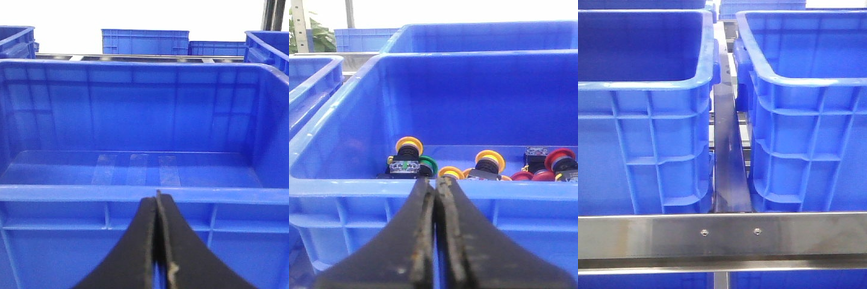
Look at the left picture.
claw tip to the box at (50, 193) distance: 0.086 m.
